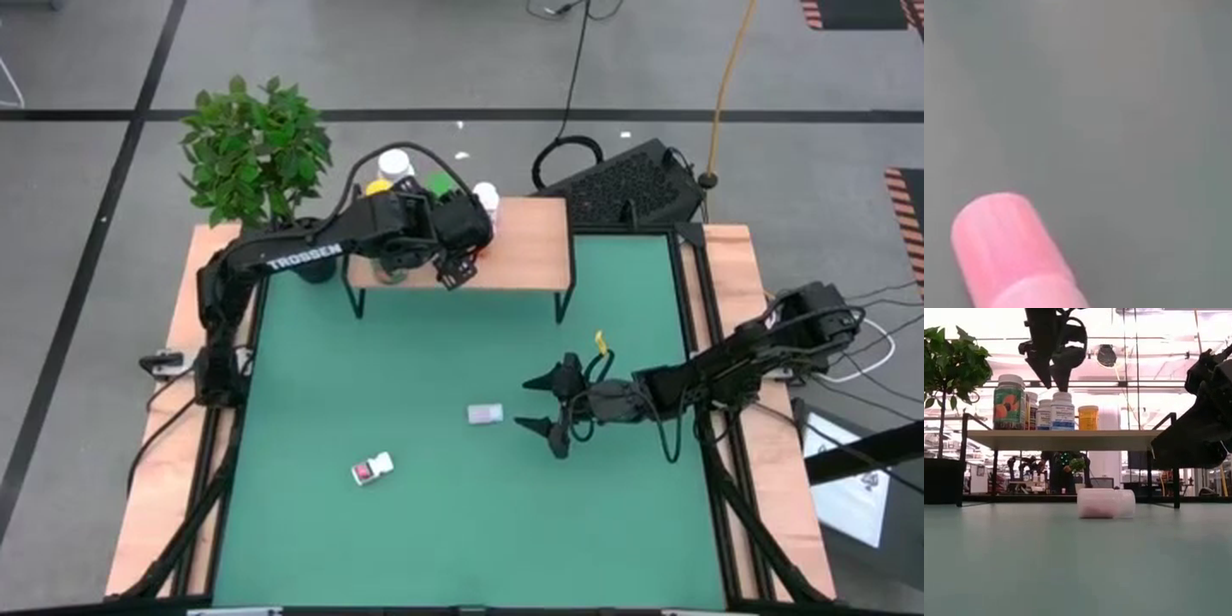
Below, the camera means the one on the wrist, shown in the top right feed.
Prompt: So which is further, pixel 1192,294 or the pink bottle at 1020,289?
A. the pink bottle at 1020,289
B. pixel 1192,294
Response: B

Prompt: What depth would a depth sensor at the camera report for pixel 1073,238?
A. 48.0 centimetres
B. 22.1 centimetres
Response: B

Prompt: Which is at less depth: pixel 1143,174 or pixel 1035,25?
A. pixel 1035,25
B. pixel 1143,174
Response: B

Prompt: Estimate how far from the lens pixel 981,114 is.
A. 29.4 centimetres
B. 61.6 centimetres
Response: A

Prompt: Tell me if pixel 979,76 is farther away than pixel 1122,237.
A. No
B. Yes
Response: B

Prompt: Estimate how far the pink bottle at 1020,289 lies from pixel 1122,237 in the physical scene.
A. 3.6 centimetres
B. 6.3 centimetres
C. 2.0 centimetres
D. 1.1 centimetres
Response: B

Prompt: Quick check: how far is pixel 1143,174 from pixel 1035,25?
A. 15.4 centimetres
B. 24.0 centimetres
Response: A

